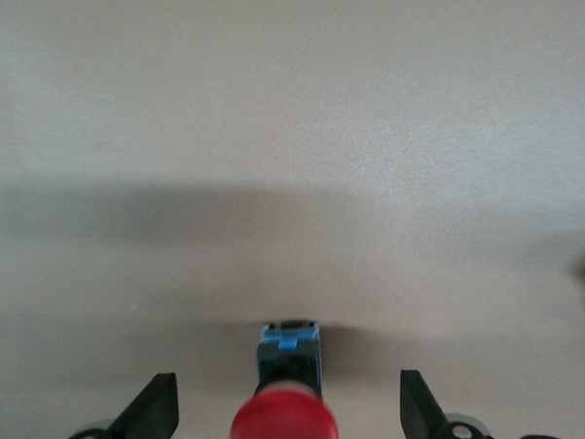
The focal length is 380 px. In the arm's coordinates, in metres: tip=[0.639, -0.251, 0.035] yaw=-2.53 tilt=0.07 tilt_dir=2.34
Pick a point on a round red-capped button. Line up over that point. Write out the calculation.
Round red-capped button: pixel (284, 428)
Where the gripper would land: (290, 380)
Gap right in the picture ~ -0.001 m
Gap up in the picture ~ -0.004 m
Picture right, in the arm's axes = (cos(yaw), sin(yaw)) = (cos(-2.53), sin(-2.53)) = (-0.819, -0.574)
Picture up, in the arm's axes = (-sin(yaw), cos(yaw)) = (0.574, -0.819)
Move = gap right * picture right + gap up * picture up = -0.001 * (-0.819, -0.574) + (-0.004) * (0.574, -0.819) = (-0.001, 0.004) m
New position = tip + move = (0.639, -0.251) + (-0.001, 0.004) = (0.638, -0.247) m
Length of the move = sqrt((-0.001)**2 + 0.004**2) = 0.004 m
Lined up before the move (within 0.02 m)? 0.004 < 0.02, so yes
